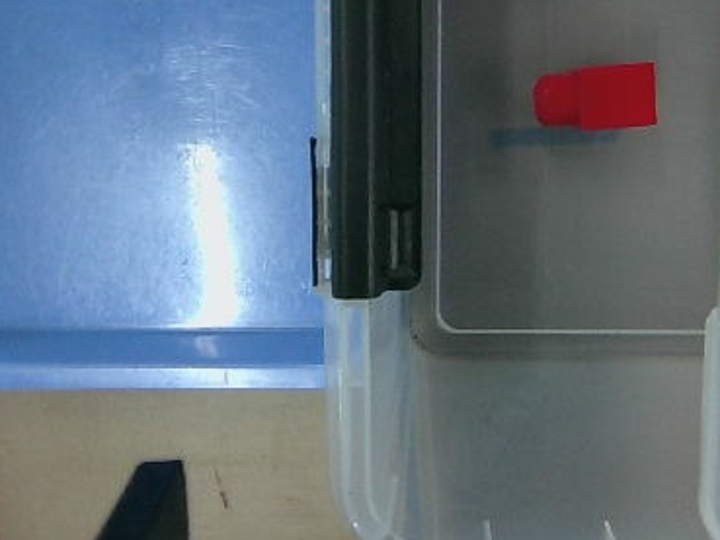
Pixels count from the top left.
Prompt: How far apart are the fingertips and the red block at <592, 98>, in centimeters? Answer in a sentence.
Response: The distance from the fingertips to the red block at <592, 98> is 30.4 centimeters.

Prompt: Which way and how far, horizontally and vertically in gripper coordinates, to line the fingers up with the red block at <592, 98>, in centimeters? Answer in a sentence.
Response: Aligning the claw with the red block at <592, 98> in gripper coordinates takes 8.2 centimeters to the right and 4.9 centimeters up.

